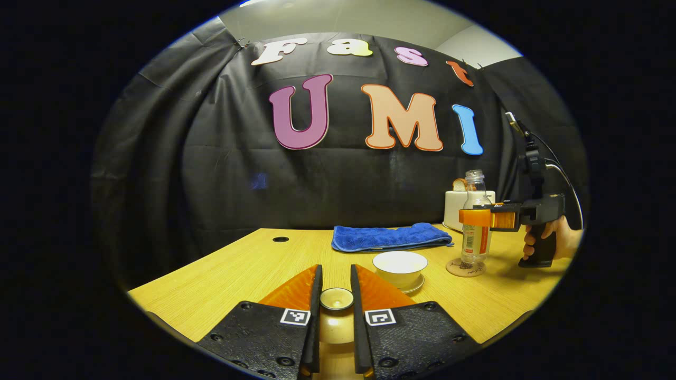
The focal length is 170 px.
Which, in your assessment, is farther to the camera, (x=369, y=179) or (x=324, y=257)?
(x=369, y=179)

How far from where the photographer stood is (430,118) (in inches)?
21.97

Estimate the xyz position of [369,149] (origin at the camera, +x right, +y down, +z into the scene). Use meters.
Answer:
(0.118, -0.182, 0.579)

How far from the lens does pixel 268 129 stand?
580 mm

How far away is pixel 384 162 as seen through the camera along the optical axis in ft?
1.917

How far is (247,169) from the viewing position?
23.38 inches

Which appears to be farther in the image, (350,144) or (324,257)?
(350,144)

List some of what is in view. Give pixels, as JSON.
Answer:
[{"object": "cream ceramic teacup lid", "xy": [336, 300]}]

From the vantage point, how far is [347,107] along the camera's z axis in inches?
22.14

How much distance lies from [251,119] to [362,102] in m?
0.454

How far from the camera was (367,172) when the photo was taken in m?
0.591

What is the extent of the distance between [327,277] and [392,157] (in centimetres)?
49.8

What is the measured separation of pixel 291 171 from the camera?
59.7 centimetres

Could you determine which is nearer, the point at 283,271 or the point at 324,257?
the point at 283,271

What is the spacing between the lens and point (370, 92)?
53.0 cm

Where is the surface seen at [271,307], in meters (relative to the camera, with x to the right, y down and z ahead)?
(-0.036, 0.070, 0.066)

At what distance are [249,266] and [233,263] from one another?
41 mm

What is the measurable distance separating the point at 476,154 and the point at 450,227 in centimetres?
41.7
